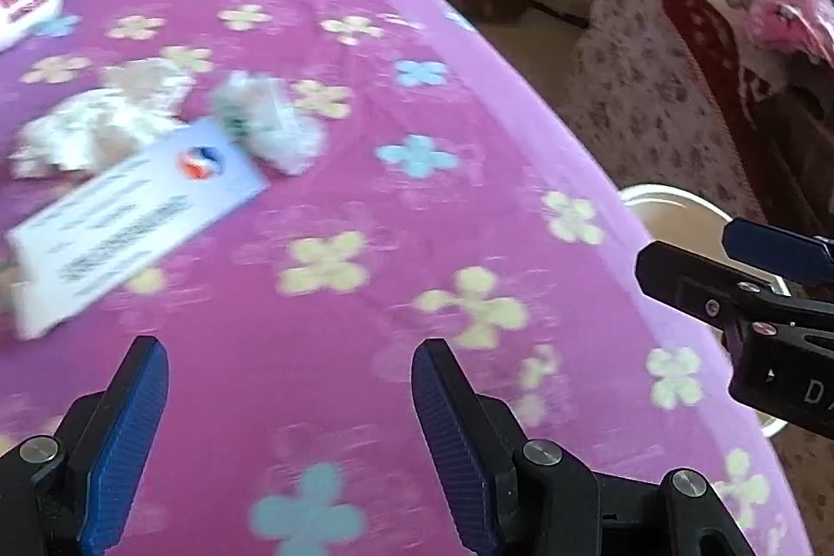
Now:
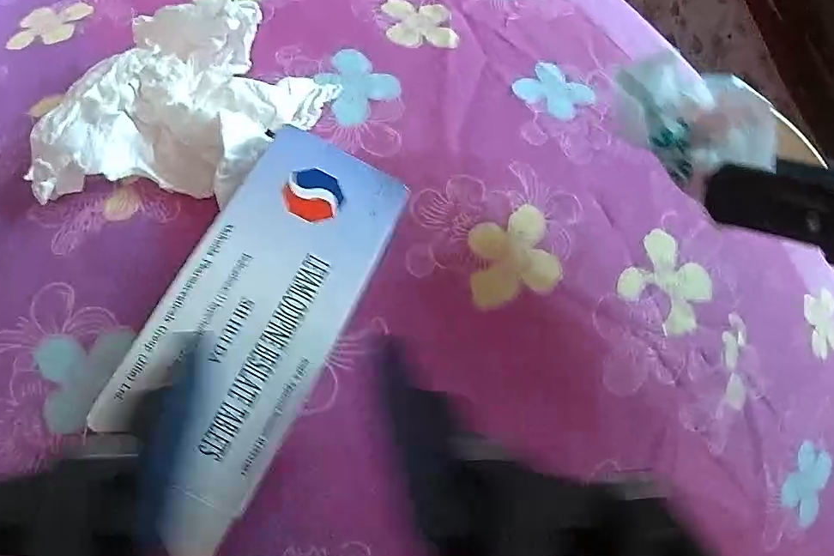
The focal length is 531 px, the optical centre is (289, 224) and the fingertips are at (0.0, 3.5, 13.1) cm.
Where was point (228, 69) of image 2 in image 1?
[160, 112]
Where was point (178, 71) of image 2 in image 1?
[126, 108]
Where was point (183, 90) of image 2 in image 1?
[124, 118]
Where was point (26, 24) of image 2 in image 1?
[39, 66]
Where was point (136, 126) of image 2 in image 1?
[90, 138]
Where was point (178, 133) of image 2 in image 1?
[112, 146]
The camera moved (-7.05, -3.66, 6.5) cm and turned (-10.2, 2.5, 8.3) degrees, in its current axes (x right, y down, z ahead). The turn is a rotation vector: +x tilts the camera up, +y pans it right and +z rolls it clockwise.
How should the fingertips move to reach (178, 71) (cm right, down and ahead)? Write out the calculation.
Match in image 1: (126, 108)
Lens distortion: too large to triangulate
Estimated depth ~ 17.1 cm
Right of the camera ~ -3.7 cm
Down from the camera ~ -5.1 cm
From the fingertips = (right, down, depth) - fingertips = (-3.7, -5.1, 17.1) - (0.0, 3.5, 13.1) = (-3.7, -8.6, 4.0) cm
Is that point where the fingertips would close? no
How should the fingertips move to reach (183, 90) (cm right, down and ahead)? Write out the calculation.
Match in image 1: (124, 118)
Lens distortion: too large to triangulate
Estimated depth ~ 16.9 cm
Right of the camera ~ -3.5 cm
Down from the camera ~ -4.4 cm
From the fingertips = (right, down, depth) - fingertips = (-3.5, -4.4, 16.9) - (0.0, 3.5, 13.1) = (-3.5, -7.9, 3.8) cm
Is that point where the fingertips would close? no
